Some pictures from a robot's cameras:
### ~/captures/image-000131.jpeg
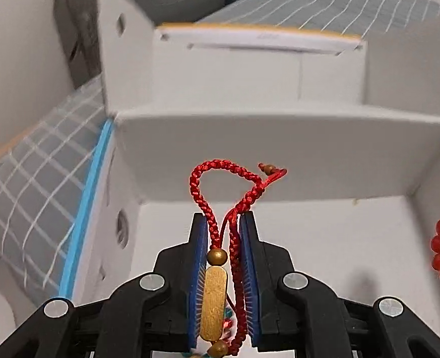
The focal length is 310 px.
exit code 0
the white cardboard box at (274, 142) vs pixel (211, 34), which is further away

Pixel (211, 34).

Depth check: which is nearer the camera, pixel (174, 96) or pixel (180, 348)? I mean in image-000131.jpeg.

Pixel (180, 348).

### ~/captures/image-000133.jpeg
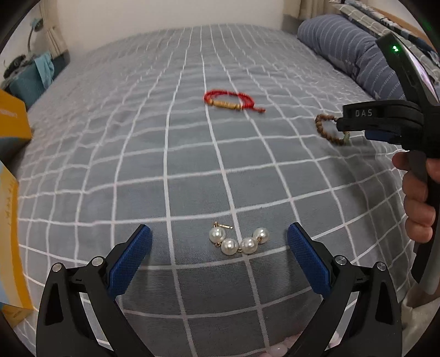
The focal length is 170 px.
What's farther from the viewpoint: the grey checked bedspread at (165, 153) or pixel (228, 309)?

The grey checked bedspread at (165, 153).

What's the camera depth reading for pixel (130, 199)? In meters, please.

Around 0.131 meters.

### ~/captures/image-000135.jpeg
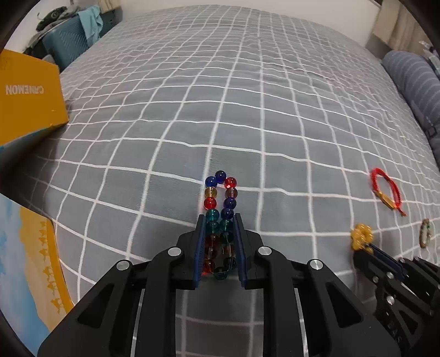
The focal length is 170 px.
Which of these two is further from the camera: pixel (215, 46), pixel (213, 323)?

Pixel (215, 46).

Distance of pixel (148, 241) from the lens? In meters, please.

Around 0.116 meters.

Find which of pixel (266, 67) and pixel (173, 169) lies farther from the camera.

Pixel (266, 67).

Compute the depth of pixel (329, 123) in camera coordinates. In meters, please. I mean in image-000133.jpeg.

Around 0.205 meters.

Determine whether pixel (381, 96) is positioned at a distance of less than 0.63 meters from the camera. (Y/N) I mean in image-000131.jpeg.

Y.

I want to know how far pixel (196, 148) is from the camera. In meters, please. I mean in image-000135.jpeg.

Around 0.158 meters.

